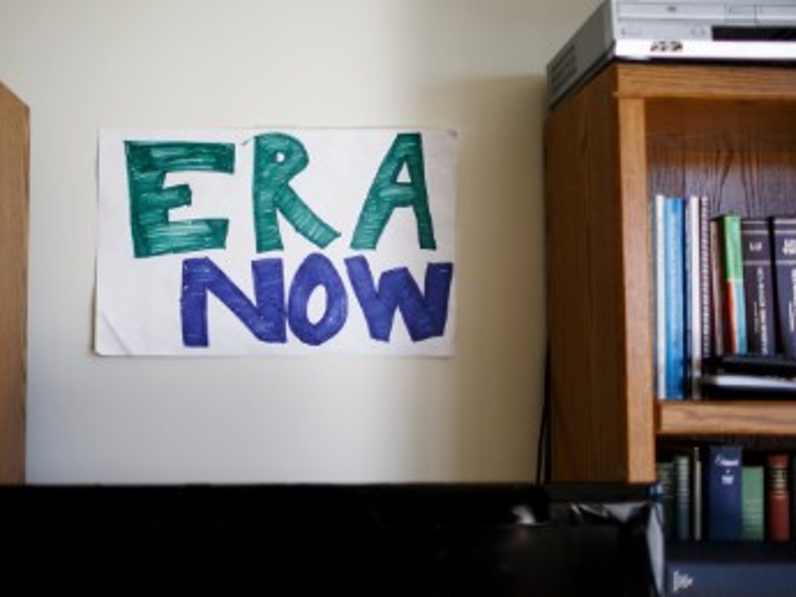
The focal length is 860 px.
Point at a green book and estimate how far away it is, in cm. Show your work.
Pixel: (732, 284)
Endpoints: (730, 215), (737, 353)
Size in pixels = sqrt((737 - 730)^2 + (353 - 215)^2) = 138 px
Actual size: about 18.6 cm
Depth = focal length * actual size / size in pixels = 860 * 18.6 / 138 = 115.9 cm
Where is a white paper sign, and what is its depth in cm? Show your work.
Pixel: (275, 240)
Endpoints: (100, 245), (451, 240)
Size in pixels = sqrt((451 - 100)^2 + (245 - 240)^2) = 351 px
Actual size: about 53.1 cm
Depth = focal length * actual size / size in pixels = 860 * 53.1 / 351 = 130.1 cm
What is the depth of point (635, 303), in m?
1.046
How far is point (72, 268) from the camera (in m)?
1.316
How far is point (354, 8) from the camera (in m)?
1.328
